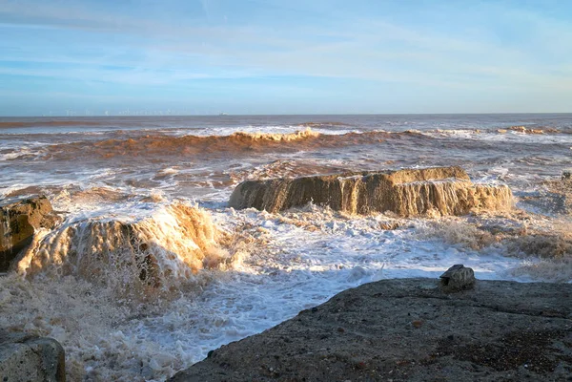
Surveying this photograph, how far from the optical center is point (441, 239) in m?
7.15

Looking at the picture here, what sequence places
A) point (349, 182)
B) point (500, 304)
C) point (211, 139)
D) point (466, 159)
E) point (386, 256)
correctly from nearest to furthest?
point (500, 304) → point (386, 256) → point (349, 182) → point (466, 159) → point (211, 139)

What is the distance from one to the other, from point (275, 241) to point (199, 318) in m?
2.84

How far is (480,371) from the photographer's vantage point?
8.90 ft

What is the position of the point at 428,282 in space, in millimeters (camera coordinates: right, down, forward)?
(1443, 922, 4508)

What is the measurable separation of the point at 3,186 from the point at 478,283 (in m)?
12.1

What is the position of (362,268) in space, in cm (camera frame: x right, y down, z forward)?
(99, 101, 577)

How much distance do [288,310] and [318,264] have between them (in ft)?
5.09

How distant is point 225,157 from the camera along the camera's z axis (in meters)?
19.7

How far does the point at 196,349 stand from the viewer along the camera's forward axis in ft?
12.8

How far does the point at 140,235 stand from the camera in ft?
17.9

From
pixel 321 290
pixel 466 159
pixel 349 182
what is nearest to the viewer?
pixel 321 290

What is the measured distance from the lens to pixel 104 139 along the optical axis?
26.1 m

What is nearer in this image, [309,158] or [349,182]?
[349,182]

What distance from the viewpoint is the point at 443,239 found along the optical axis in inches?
281

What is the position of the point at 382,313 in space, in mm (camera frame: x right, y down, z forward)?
(817, 1034, 3758)

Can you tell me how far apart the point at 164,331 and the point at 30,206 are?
2.69m

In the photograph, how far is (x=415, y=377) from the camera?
2.66m

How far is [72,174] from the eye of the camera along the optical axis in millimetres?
14273

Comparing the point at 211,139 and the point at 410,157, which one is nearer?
the point at 410,157

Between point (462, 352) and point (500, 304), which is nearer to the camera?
point (462, 352)

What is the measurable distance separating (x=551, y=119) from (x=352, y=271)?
76.9 m

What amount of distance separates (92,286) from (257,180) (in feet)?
16.1
